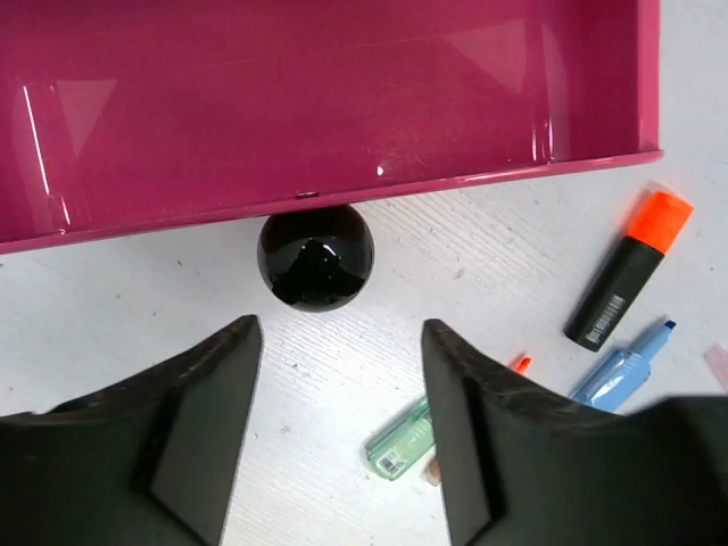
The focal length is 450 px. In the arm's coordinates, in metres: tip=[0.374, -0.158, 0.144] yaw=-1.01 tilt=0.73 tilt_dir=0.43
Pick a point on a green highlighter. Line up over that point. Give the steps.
Green highlighter: at (405, 440)
Where the gripper would land: (323, 271)
Offset right in the image ~ 0.051 m
Offset up in the image ~ -0.108 m
Image right, in the arm's axes = (cos(yaw), sin(yaw)) = (cos(-1.01), sin(-1.01)) = (0.532, -0.847)
Image up, in the arm's axes = (-sin(yaw), cos(yaw)) = (0.847, 0.532)
Move = offset right * image right + offset up * image up = 0.051 * (0.532, -0.847) + (-0.108) * (0.847, 0.532) = (-0.064, -0.101) m
New position = tip + move = (0.374, -0.158) + (-0.064, -0.101) = (0.310, -0.259) m
Length of the move = sqrt((-0.064)**2 + (-0.101)**2) = 0.120 m
Lined up before moving (within 0.02 m)? 0.120 >= 0.02, so no
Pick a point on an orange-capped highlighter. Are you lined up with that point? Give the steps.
Orange-capped highlighter: at (661, 218)
Where the gripper would land: (323, 271)
Offset right in the image ~ 0.202 m
Offset up in the image ~ 0.034 m
Image right, in the arm's axes = (cos(yaw), sin(yaw)) = (cos(-1.01), sin(-1.01)) = (0.532, -0.847)
Image up, in the arm's axes = (-sin(yaw), cos(yaw)) = (0.847, 0.532)
Move = offset right * image right + offset up * image up = 0.202 * (0.532, -0.847) + 0.034 * (0.847, 0.532) = (0.136, -0.153) m
New position = tip + move = (0.374, -0.158) + (0.136, -0.153) = (0.510, -0.311) m
Length of the move = sqrt(0.136**2 + (-0.153)**2) = 0.205 m
Lined up (within 0.02 m)? 0.205 >= 0.02, so no
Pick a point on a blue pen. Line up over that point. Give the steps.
Blue pen: at (622, 372)
Where the gripper would land: (323, 271)
Offset right in the image ~ 0.193 m
Offset up in the image ~ -0.066 m
Image right, in the arm's axes = (cos(yaw), sin(yaw)) = (cos(-1.01), sin(-1.01)) = (0.532, -0.847)
Image up, in the arm's axes = (-sin(yaw), cos(yaw)) = (0.847, 0.532)
Move = offset right * image right + offset up * image up = 0.193 * (0.532, -0.847) + (-0.066) * (0.847, 0.532) = (0.047, -0.199) m
New position = tip + move = (0.374, -0.158) + (0.047, -0.199) = (0.421, -0.357) m
Length of the move = sqrt(0.047**2 + (-0.199)**2) = 0.204 m
Lined up before moving (within 0.02 m)? 0.204 >= 0.02, so no
